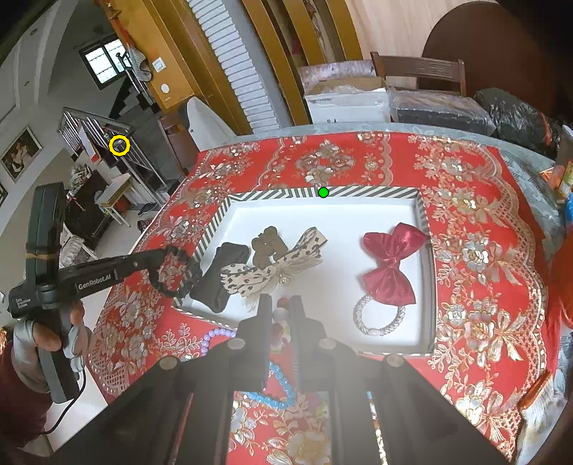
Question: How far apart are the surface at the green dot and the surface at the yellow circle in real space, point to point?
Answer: Roughly 88.1 inches.

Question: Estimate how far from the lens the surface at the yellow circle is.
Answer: Roughly 62.5 inches.

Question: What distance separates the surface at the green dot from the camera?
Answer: Roughly 13.0 inches.

